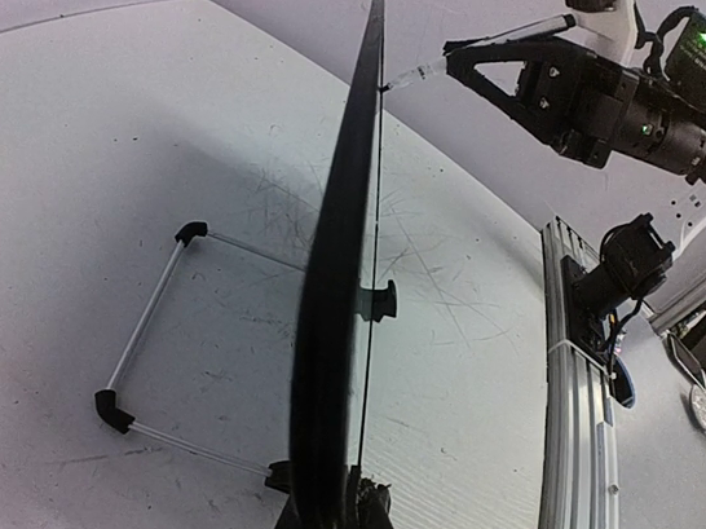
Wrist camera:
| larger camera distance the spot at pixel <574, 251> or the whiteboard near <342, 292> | the spot at pixel <574, 251> |
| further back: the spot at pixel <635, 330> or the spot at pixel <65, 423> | the spot at pixel <635, 330> |
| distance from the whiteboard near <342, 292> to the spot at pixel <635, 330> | 79 centimeters |
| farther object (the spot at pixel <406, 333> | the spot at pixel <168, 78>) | the spot at pixel <168, 78> |
